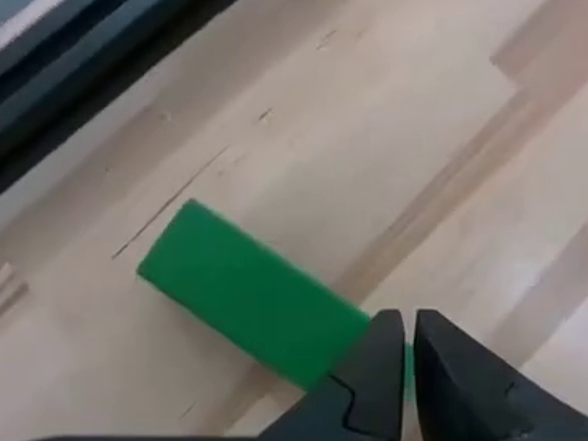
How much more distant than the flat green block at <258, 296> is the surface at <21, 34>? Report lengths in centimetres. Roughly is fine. 3
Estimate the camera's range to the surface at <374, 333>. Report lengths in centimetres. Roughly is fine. 9
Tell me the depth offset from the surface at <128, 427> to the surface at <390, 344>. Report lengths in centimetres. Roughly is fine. -6
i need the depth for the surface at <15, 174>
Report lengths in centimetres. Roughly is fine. 16
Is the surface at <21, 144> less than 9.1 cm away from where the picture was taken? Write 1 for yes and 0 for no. 0
